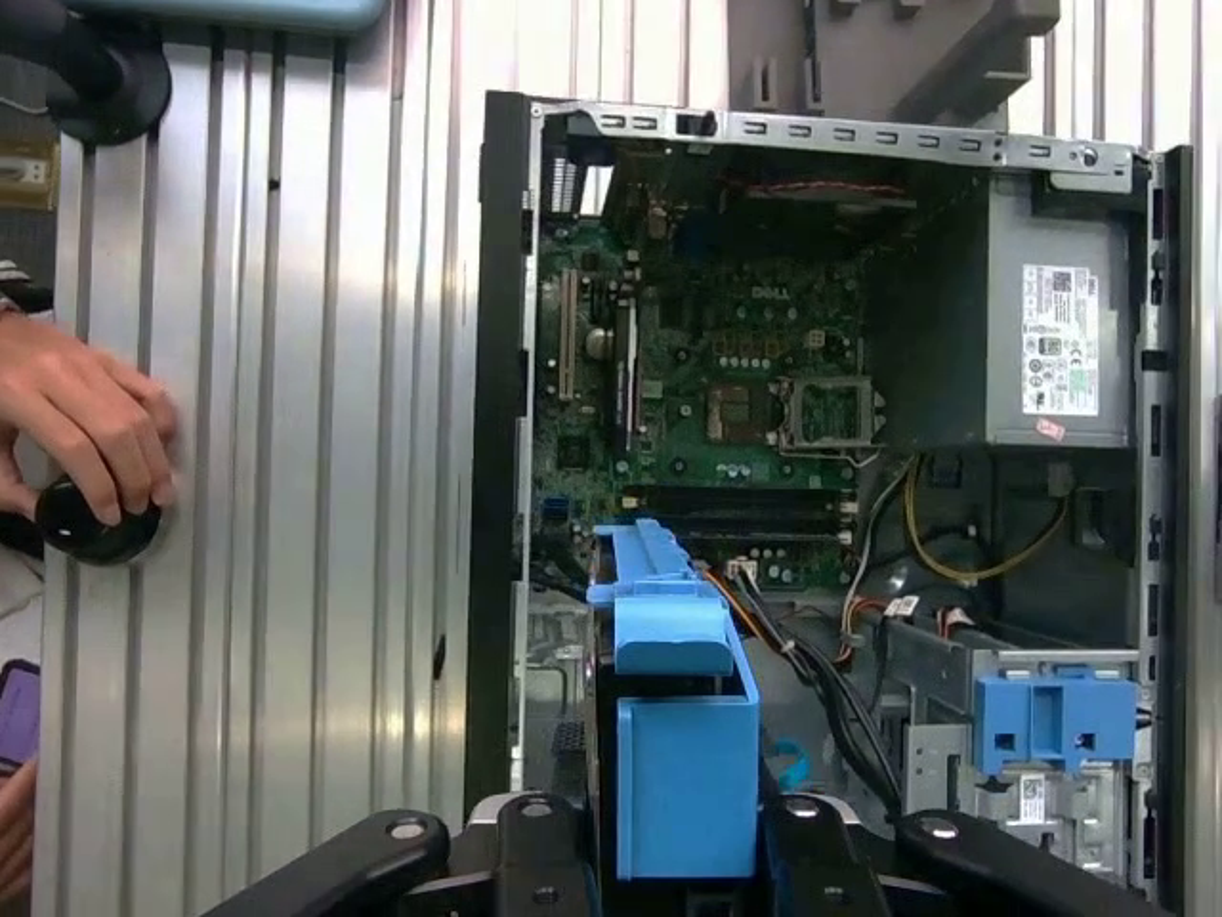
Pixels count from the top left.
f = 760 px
- With the gripper opened to 9.7 cm, will the grey power supply box at x=1003, y=348 fit between the fingers?
[a] Yes
[b] No
- [b] No
- How far away does the motherboard at x=707, y=405 sit from the point where this was shot?
[a] 103.7 cm
[b] 51.4 cm
- [b] 51.4 cm
- The grey power supply box at x=1003, y=348 — depth?
[a] 27.3 cm
[b] 38.7 cm
- [b] 38.7 cm
- If I'm looking through this camera, how far away is the black knob at x=65, y=520?
[a] 44.5 cm
[b] 148.1 cm
[c] 24.4 cm
[d] 81.2 cm
- [a] 44.5 cm
